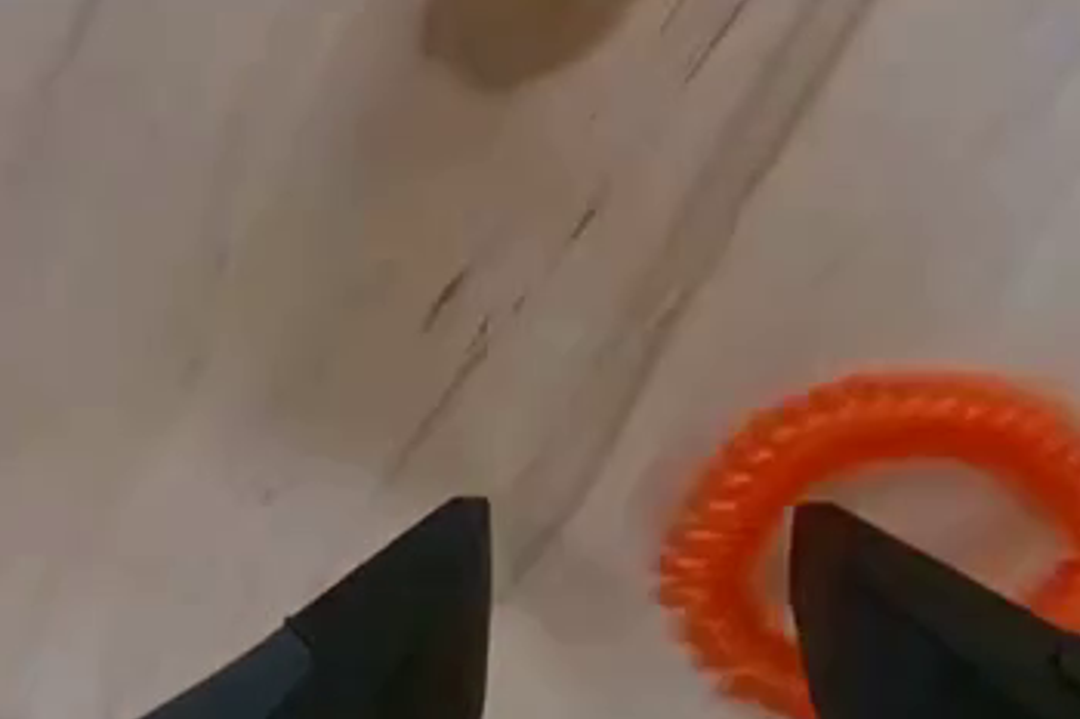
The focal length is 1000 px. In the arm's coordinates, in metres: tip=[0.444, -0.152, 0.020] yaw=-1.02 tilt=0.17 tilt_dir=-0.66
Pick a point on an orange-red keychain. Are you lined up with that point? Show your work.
Orange-red keychain: pixel (723, 624)
Spot straight below the gripper: (642, 520)
Gap right in the picture: about 0.009 m
Gap up in the picture: about -0.012 m
Picture right, in the arm's axes = (cos(yaw), sin(yaw)) = (cos(-1.02), sin(-1.02)) = (0.523, -0.852)
Picture up, in the arm's axes = (-sin(yaw), cos(yaw)) = (0.852, 0.523)
Move = gap right * picture right + gap up * picture up = 0.009 * (0.523, -0.852) + (-0.012) * (0.852, 0.523) = (-0.006, -0.014) m
New position = tip + move = (0.444, -0.152) + (-0.006, -0.014) = (0.438, -0.166) m
Distance to move = sqrt((-0.006)^2 + (-0.014)^2) = 0.015 m
Lined up (within 0.02 m)? 0.015 < 0.02, so yes
